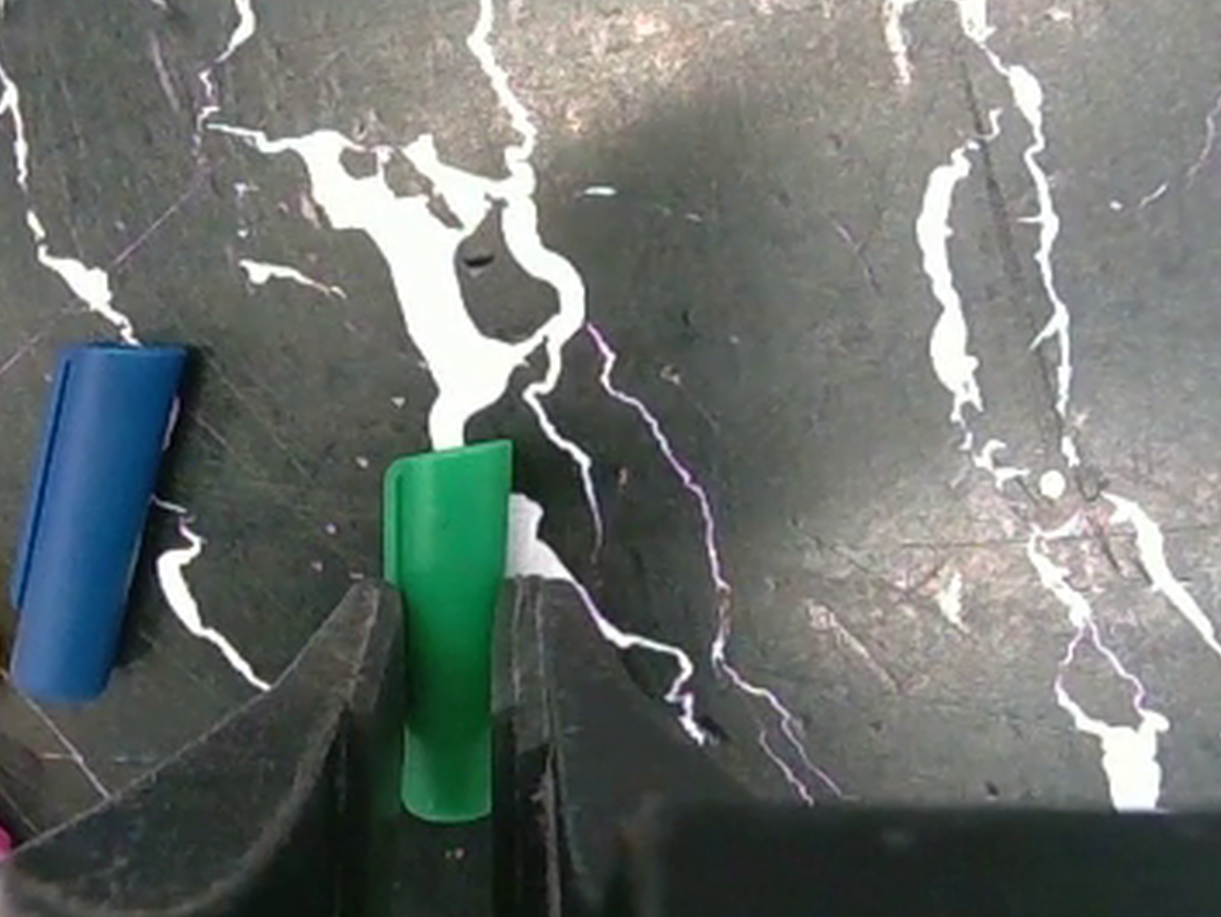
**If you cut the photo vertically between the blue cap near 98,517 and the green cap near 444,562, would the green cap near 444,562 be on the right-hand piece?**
Yes.

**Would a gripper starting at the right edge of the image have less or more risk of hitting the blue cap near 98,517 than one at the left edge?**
Less.

